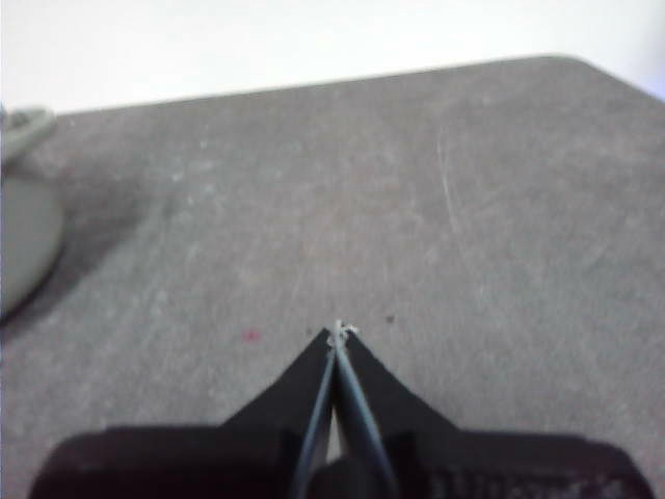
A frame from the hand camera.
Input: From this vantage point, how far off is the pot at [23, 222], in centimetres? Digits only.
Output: 32.3
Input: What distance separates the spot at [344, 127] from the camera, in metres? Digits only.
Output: 0.575
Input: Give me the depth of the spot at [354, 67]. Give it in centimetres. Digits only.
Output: 72.0
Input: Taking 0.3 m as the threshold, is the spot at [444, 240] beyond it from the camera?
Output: yep
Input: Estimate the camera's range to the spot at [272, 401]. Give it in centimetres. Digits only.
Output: 8.7
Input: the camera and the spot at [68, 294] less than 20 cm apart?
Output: nope
